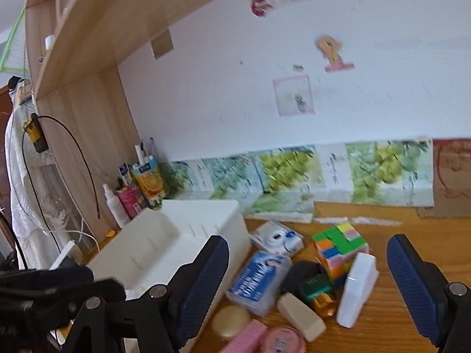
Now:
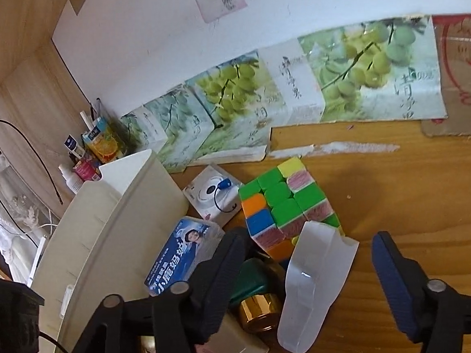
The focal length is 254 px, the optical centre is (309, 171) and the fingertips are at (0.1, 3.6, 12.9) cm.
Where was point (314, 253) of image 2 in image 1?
[363, 268]
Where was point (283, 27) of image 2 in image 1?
[336, 133]
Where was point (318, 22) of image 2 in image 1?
[360, 135]
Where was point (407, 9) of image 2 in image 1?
[417, 134]
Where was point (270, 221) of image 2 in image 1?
[337, 252]
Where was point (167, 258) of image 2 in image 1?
[250, 275]
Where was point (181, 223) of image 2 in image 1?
[259, 254]
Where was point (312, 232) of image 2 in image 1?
[364, 258]
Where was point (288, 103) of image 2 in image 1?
[327, 186]
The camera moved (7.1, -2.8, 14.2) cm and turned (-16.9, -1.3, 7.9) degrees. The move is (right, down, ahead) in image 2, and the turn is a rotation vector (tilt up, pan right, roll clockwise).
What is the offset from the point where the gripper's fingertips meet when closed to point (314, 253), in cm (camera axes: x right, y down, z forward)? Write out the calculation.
Match in image 1: (363, 268)
Lens distortion: too large to triangulate
Depth ≈ 13.0 cm
Right of the camera ≈ 0.3 cm
Down from the camera ≈ 4.4 cm
Offset = (right, down, depth) - fingertips = (0.3, 4.4, 13.0) - (0.1, 3.6, 12.9) = (0.2, 0.8, 0.1) cm
Between the fingers? yes
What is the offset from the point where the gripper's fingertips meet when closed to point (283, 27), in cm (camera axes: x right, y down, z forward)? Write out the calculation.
Match in image 1: (336, 133)
Lens distortion: too large to triangulate
Depth ≈ 26.6 cm
Right of the camera ≈ -3.1 cm
Down from the camera ≈ -17.2 cm
Offset = (right, down, depth) - fingertips = (-3.1, -17.2, 26.6) - (0.1, 3.6, 12.9) = (-3.2, -20.8, 13.7) cm
Between the fingers? no
